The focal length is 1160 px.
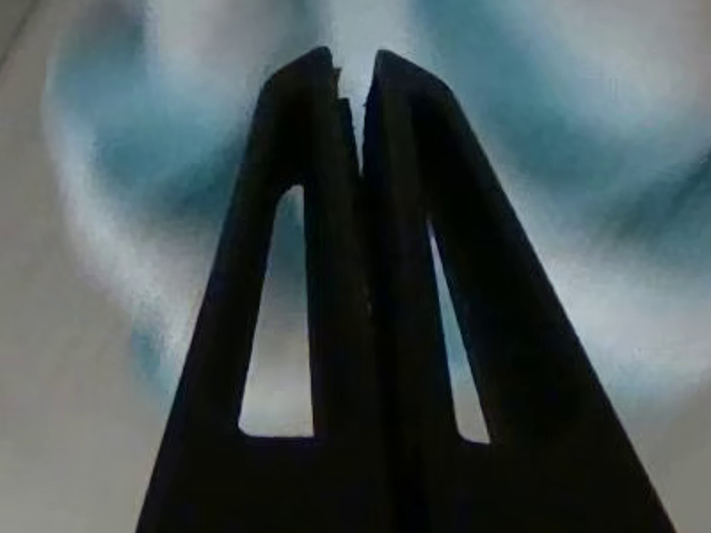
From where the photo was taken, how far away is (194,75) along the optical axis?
0.171 m

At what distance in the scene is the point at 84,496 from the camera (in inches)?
9.67

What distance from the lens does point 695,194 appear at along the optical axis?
16.5 cm

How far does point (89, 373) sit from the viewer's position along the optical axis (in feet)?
0.804

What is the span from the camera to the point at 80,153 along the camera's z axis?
0.645ft

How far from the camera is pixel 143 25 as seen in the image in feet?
0.562

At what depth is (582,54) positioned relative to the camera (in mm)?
138

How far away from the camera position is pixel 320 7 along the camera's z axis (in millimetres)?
168

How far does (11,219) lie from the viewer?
25.0 centimetres
